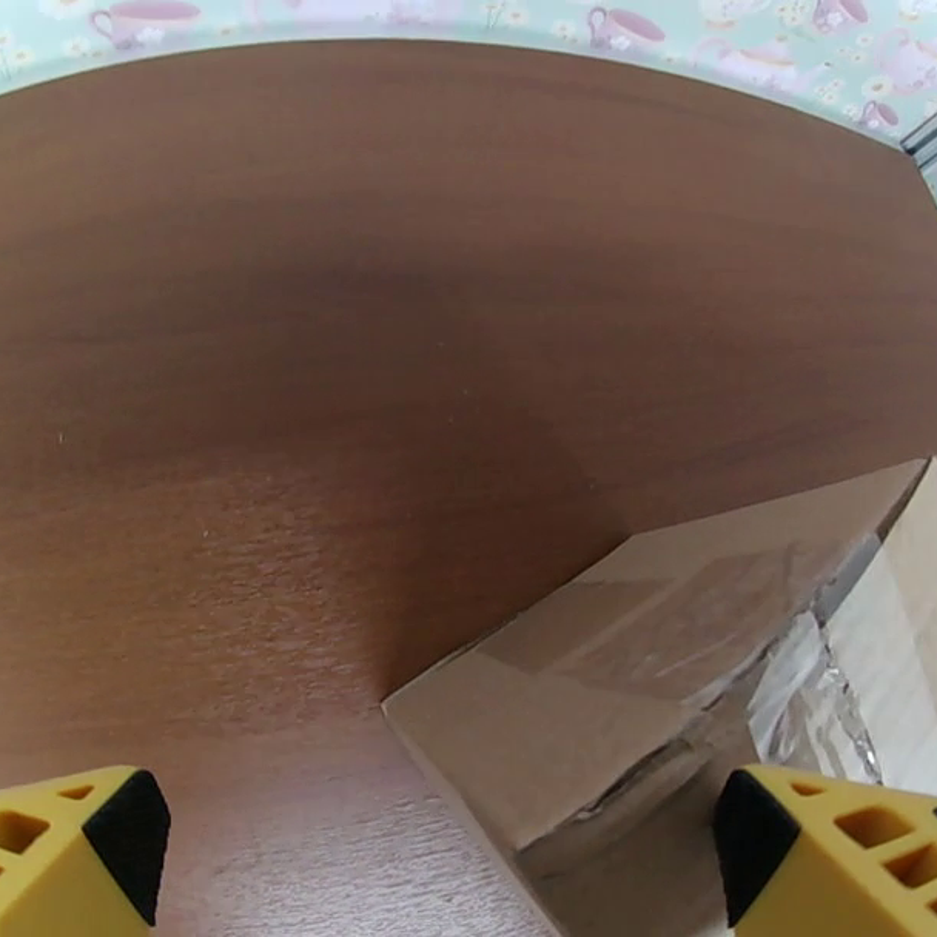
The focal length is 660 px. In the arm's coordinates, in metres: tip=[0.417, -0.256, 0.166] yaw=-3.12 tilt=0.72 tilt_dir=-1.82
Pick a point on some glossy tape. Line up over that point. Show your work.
Glossy tape: pixel (802, 694)
Where the gripper would land: (354, 693)
Offset right in the picture ~ 0.058 m
Offset up in the picture ~ 0.013 m
Picture right, in the arm's axes = (cos(yaw), sin(yaw)) = (cos(-3.12), sin(-3.12)) = (-1.000, -0.022)
Picture up, in the arm's axes = (-sin(yaw), cos(yaw)) = (0.022, -1.000)
Move = offset right * picture right + offset up * picture up = 0.058 * (-1.000, -0.022) + 0.013 * (0.022, -1.000) = (-0.058, -0.014) m
New position = tip + move = (0.417, -0.256) + (-0.058, -0.014) = (0.359, -0.270) m
Length of the move = sqrt((-0.058)**2 + (-0.014)**2) = 0.060 m
Lined up to begin with (within 0.02 m)? 0.060 >= 0.02, so no
